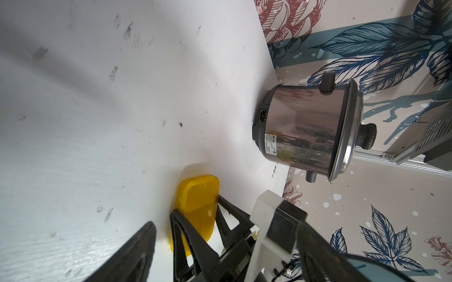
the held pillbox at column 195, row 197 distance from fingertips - 12.6 cm.
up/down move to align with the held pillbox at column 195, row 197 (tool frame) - Down by 7.5 cm.
